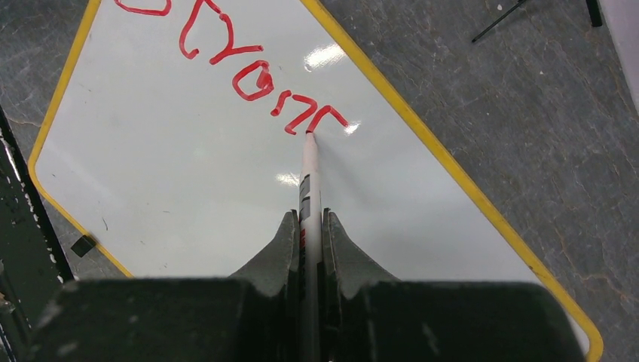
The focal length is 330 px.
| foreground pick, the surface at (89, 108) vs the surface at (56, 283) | the surface at (89, 108) |
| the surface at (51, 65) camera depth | 12.1 inches |
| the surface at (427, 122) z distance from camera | 15.0 inches |
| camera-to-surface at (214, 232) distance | 9.3 inches |
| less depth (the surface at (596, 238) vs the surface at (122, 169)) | the surface at (122, 169) |
